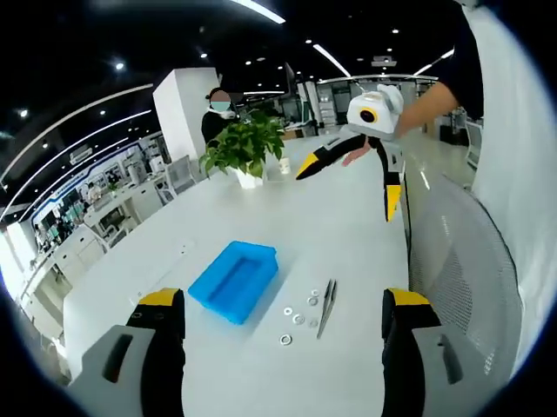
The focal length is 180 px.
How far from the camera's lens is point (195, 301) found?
1.090 ft

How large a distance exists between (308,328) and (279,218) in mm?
356

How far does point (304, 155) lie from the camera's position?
3.766 feet

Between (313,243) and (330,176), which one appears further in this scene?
(330,176)

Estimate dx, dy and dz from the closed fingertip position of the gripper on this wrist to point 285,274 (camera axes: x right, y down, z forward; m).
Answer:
(0.004, 0.076, 0.246)

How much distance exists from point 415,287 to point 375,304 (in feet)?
0.328

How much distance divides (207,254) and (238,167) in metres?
0.369

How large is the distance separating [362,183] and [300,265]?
425mm

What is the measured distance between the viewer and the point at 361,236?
403 millimetres

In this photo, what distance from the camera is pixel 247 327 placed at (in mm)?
268

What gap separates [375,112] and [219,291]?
1.406 ft

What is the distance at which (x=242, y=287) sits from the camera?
0.352 metres

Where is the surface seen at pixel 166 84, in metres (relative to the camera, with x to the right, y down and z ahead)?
(-2.186, -2.360, 2.357)

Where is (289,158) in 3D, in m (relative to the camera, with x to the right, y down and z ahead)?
(0.046, -0.330, 1.164)

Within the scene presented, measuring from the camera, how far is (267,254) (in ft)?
1.220

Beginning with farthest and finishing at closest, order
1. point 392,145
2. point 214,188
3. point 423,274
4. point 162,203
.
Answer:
point 162,203
point 214,188
point 423,274
point 392,145

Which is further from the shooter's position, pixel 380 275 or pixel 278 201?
pixel 278 201

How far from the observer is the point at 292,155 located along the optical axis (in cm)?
121.7

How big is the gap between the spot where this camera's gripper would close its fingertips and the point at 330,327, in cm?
19.1

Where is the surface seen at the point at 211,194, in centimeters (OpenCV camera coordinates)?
(-36.7, -7.9, 91.1)

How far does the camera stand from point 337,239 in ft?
1.374

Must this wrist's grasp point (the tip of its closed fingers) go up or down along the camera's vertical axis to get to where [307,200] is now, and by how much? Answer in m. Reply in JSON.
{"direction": "up", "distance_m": 0.089}

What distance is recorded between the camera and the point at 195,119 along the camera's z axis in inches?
109.58

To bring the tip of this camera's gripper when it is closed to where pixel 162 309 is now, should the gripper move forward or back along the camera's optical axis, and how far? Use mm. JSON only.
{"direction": "back", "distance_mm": 45}

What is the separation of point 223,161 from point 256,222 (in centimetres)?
33.0

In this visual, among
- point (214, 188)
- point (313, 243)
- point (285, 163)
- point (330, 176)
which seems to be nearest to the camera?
point (313, 243)

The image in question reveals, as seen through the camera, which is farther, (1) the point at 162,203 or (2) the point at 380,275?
(1) the point at 162,203
